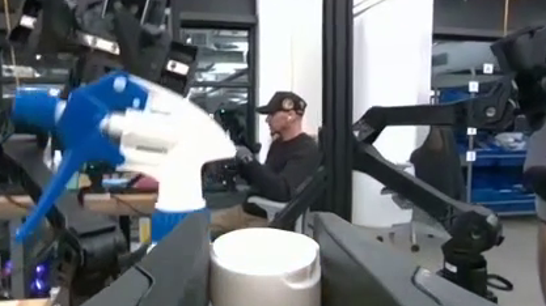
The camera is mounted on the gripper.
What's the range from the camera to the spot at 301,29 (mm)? 4626
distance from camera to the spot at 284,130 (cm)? 245.5
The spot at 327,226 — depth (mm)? 96
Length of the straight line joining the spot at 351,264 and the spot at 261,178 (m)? 2.070
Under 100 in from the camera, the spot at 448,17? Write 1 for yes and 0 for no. 0
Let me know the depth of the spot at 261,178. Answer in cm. 214.8
